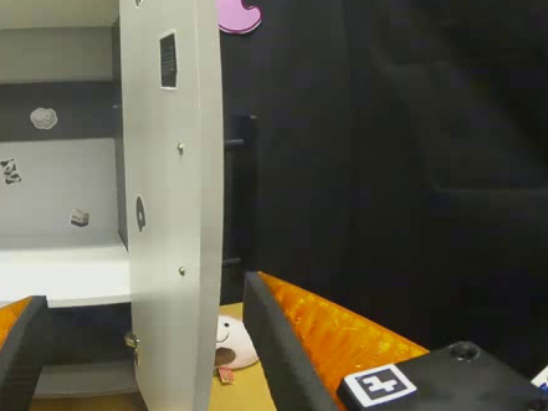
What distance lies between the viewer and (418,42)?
0.883 metres

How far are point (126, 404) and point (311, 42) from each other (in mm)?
981

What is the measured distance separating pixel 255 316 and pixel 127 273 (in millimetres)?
433

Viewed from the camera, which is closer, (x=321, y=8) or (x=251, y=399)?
(x=251, y=399)

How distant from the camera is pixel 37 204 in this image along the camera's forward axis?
0.625 metres

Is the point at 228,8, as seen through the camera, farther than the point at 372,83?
No

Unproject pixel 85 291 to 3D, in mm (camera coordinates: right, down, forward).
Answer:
(-227, 133, 456)

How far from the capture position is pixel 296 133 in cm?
96.7

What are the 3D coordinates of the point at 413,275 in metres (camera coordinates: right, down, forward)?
(0.379, 0.217, 1.006)

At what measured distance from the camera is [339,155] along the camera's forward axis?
1.063m

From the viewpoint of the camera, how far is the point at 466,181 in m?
0.870

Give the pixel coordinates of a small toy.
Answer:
[234,345]

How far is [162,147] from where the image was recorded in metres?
0.260

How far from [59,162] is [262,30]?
0.576 metres

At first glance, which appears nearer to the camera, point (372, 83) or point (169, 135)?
point (169, 135)

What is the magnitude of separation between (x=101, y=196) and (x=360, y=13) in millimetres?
855

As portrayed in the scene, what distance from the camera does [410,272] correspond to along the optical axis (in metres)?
1.013

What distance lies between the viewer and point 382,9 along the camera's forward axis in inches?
36.27
